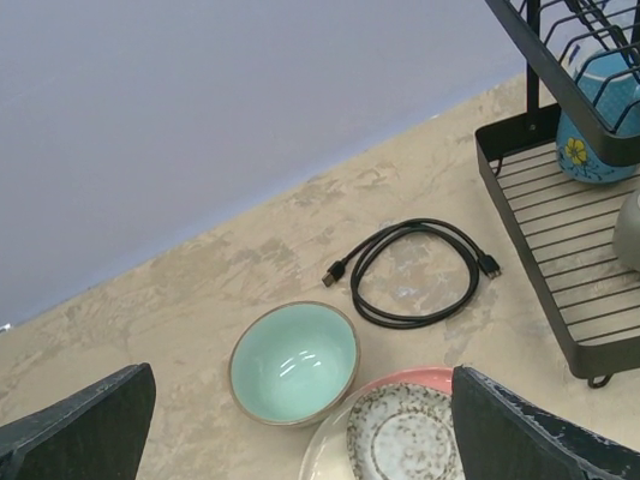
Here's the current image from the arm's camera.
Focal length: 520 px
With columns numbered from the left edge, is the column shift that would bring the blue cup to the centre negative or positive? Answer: negative
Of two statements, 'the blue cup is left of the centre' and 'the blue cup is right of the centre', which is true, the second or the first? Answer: the second
